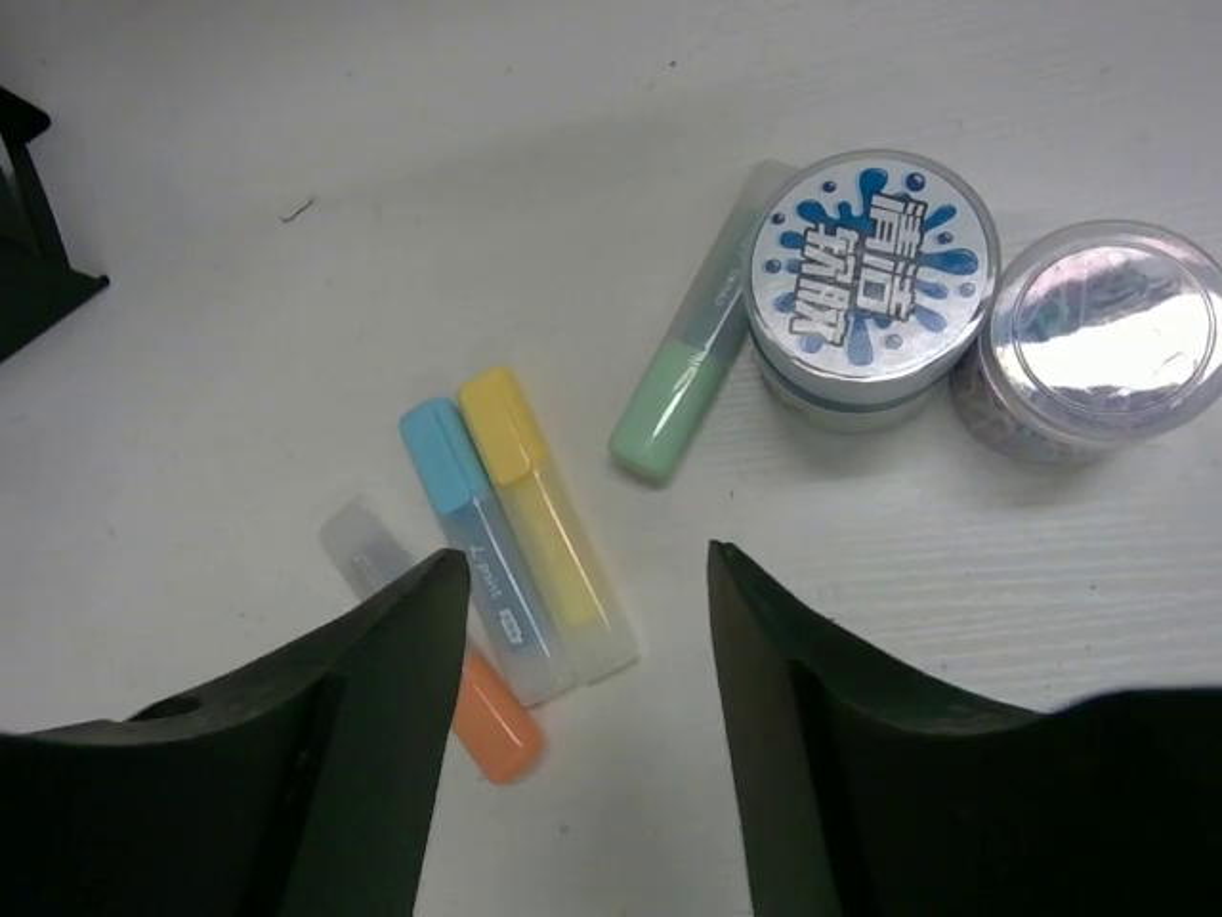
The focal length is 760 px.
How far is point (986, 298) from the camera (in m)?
0.181
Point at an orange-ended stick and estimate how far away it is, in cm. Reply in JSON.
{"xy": [493, 723], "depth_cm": 25.6}
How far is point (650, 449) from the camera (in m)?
0.252
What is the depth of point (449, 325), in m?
0.297
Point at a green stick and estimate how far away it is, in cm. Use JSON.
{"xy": [688, 363], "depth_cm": 25.3}
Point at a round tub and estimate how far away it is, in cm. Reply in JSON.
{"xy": [873, 287], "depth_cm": 18.9}
